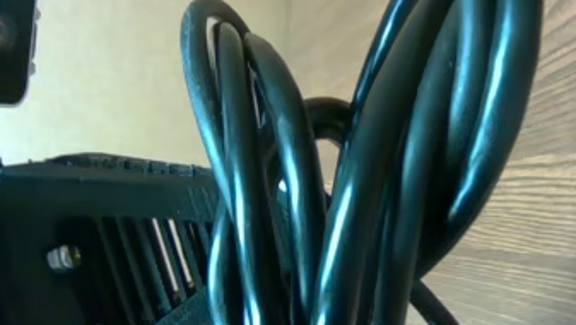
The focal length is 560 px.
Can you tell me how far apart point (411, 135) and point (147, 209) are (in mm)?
78

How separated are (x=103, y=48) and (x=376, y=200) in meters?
0.941

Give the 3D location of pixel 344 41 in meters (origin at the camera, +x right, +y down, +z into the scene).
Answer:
(0.081, -0.168, 0.785)

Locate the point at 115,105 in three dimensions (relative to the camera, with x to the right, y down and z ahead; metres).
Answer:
(-0.285, -0.094, 0.941)

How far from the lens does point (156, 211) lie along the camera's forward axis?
138 mm

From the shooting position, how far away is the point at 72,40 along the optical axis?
930 mm

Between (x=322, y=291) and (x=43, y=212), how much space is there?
83 millimetres

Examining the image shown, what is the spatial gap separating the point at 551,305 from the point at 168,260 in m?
0.335

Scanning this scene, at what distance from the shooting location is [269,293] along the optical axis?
8.3 centimetres

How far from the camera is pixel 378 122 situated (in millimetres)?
80

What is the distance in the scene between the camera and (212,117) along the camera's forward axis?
94 millimetres

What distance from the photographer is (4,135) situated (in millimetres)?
882

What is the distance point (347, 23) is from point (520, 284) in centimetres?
47.3

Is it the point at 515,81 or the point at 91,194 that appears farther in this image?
the point at 91,194

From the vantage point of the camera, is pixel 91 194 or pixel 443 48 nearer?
pixel 443 48

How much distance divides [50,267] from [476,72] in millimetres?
107

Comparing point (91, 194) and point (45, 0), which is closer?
point (91, 194)

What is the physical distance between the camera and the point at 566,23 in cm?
39.6

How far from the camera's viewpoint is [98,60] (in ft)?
3.082

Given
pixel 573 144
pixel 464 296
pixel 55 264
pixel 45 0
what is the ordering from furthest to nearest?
pixel 45 0 → pixel 464 296 → pixel 573 144 → pixel 55 264

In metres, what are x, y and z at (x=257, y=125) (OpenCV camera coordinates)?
(-0.005, -0.006, 0.091)

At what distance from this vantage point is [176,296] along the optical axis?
0.142 metres

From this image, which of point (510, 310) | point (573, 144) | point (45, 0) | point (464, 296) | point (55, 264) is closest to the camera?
point (55, 264)
